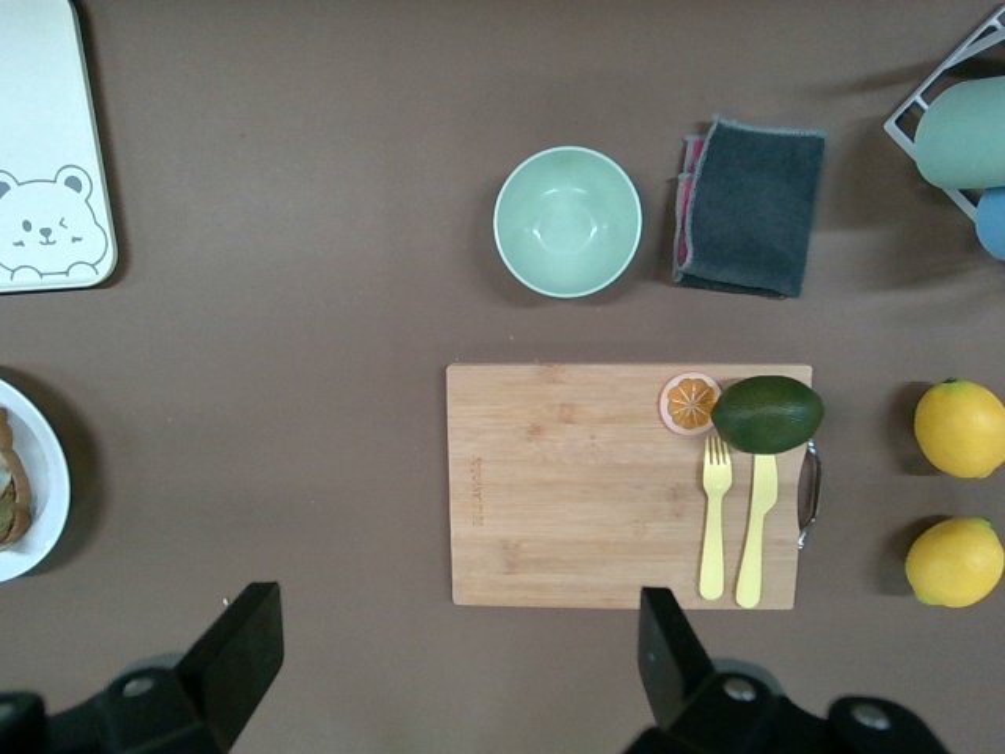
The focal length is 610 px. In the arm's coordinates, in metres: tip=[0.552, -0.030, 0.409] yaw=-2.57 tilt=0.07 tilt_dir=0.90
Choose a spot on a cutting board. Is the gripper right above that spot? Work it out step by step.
Cutting board: pixel (581, 489)
Going straight down, the gripper lands at: (519, 384)
Offset right in the image ≈ 0.058 m
Offset up in the image ≈ -0.099 m
Image right, in the arm's axes = (cos(yaw), sin(yaw)) = (cos(-2.57), sin(-2.57)) = (-0.841, -0.541)
Image up, in the arm's axes = (-sin(yaw), cos(yaw)) = (0.541, -0.841)
Move = offset right · image right + offset up · image up = 0.058 · (-0.841, -0.541) + (-0.099) · (0.541, -0.841) = (-0.102, 0.052) m
Target = tip + move = (0.552, -0.030) + (-0.102, 0.052) = (0.450, 0.022) m
Distance to move = √((-0.102)² + 0.052²) = 0.114 m
Lined up (within 0.02 m)? 0.114 ≥ 0.02, so no
